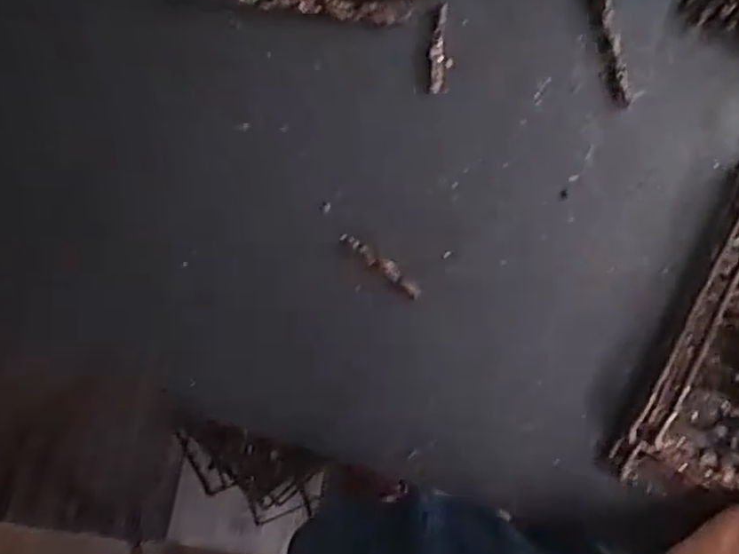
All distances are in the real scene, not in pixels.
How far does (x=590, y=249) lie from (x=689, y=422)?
126 mm

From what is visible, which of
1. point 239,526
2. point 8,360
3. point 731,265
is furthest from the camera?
point 239,526

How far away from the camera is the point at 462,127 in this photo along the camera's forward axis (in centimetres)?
41.2

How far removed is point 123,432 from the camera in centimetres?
96.1

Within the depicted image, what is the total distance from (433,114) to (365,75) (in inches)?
1.81

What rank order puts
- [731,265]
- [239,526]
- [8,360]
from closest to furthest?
[731,265], [8,360], [239,526]

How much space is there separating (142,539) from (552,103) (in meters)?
0.853

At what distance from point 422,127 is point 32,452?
0.710 meters

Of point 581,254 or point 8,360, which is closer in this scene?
point 581,254

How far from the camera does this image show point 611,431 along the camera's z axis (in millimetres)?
410

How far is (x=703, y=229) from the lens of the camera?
0.425 m

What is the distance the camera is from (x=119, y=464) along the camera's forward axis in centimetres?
96.3

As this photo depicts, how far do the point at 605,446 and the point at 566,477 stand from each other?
3.2cm

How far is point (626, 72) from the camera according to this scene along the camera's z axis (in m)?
0.418

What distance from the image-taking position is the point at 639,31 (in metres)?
0.424

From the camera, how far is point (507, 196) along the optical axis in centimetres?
41.3

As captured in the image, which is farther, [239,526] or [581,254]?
[239,526]

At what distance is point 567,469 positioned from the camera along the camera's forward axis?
0.403 meters

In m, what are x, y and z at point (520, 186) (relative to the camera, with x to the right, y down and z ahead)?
(0.094, -0.056, 0.413)

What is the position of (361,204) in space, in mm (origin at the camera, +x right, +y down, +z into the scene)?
(-2, -42, 396)

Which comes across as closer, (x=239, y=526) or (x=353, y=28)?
(x=353, y=28)

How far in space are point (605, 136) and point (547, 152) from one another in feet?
0.131

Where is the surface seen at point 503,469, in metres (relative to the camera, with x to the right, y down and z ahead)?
(0.083, 0.116, 0.411)
